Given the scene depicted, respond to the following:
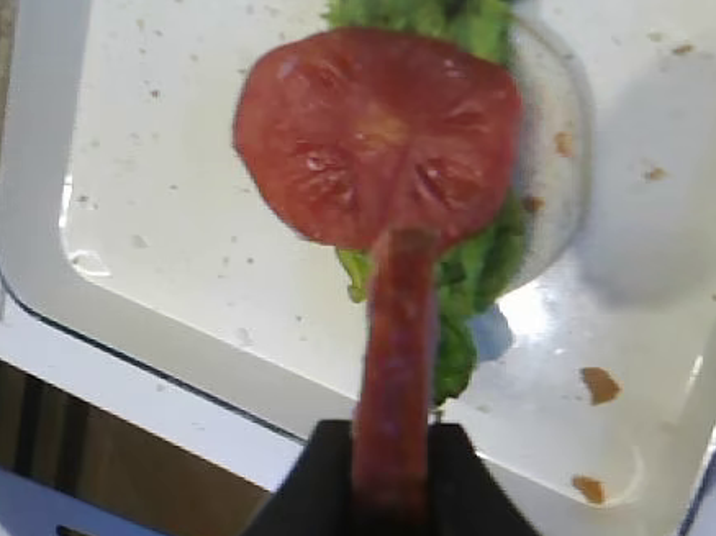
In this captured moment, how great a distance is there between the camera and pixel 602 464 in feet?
0.80

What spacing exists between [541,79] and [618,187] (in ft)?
0.13

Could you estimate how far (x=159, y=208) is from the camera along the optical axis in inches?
11.69

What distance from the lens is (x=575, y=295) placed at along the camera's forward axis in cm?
23.8

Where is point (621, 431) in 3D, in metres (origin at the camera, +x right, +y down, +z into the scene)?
(0.079, 0.049, 0.239)

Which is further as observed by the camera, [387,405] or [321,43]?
[321,43]

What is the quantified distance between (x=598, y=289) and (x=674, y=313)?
0.86 inches

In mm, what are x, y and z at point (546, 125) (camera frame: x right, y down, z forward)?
(52, -40, 221)

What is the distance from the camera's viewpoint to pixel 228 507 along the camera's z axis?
130.6 centimetres

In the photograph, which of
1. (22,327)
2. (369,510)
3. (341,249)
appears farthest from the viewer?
(22,327)

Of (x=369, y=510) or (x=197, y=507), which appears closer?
(x=369, y=510)

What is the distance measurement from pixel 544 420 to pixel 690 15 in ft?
0.41

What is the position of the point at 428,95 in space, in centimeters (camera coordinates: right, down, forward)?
(1.9, -4.6, 21.4)

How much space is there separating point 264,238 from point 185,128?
0.159 ft

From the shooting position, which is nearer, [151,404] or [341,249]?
[341,249]

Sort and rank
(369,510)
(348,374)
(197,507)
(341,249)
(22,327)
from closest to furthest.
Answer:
(369,510)
(341,249)
(348,374)
(22,327)
(197,507)

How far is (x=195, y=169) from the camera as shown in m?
0.29

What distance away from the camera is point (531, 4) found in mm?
229

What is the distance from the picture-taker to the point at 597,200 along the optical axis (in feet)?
0.76

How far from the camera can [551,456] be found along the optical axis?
0.817ft

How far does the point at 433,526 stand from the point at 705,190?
0.16 m

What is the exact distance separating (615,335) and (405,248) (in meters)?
0.14

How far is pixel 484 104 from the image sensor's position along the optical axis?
211 mm
